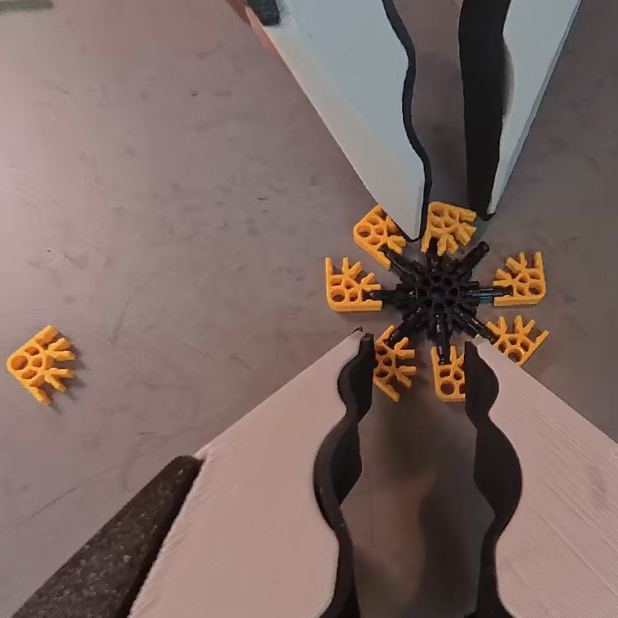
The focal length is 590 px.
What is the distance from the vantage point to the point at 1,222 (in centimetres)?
18.5

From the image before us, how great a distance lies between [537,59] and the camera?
0.435 ft

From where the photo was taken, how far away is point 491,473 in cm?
10.0

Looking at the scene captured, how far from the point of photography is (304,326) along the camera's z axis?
0.537ft

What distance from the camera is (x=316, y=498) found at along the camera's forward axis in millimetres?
86

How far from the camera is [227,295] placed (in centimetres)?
16.9

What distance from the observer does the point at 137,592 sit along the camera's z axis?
2.94 inches

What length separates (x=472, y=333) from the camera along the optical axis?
15.4cm

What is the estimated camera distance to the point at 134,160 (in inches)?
7.46
